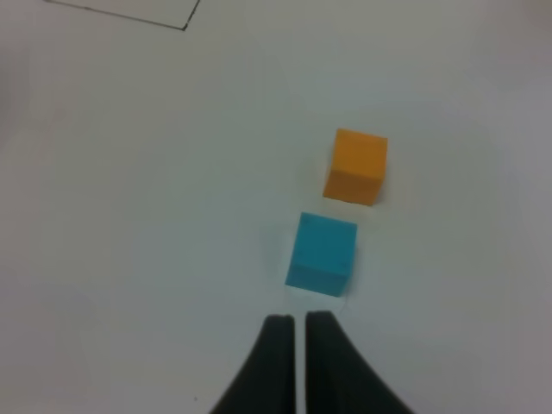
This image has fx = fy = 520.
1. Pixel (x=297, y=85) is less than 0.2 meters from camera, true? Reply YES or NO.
NO
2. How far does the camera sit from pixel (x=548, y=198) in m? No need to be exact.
0.43 meters
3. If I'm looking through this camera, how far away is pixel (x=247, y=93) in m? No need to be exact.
0.47 meters
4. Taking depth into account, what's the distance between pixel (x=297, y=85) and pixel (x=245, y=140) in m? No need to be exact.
0.08 meters
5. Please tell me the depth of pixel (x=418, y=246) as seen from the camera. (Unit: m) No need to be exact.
0.40 meters
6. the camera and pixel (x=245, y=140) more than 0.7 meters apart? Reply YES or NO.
NO
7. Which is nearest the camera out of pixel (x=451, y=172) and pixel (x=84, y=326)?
pixel (x=84, y=326)
